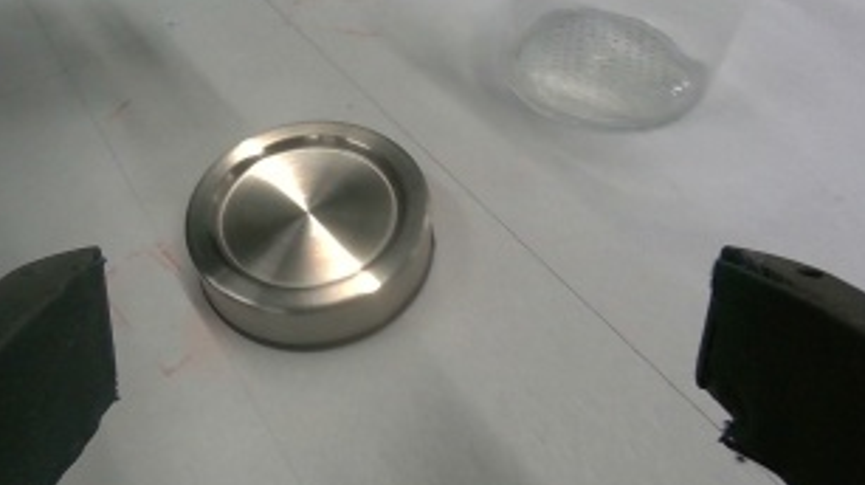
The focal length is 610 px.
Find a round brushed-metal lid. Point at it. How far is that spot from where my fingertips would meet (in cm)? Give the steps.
Where the fingertips would meet: at (396, 269), depth ≈ 11.2 cm
Round brushed-metal lid: at (311, 226), depth ≈ 17.5 cm
Forward = object depth - fingertip depth = 17.5 - 11.2 = 6.3 cm
Right of the fingertips ≈ -1.9 cm
Down from the fingertips ≈ -0.8 cm
Distance = sqrt(forward^2 + right^2 + down^2) = sqrt(6.3^2 + (-1.9)^2 + (-0.8)^2) = 6.6 cm
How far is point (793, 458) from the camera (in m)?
0.075
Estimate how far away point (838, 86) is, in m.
0.215
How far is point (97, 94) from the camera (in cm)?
24.6
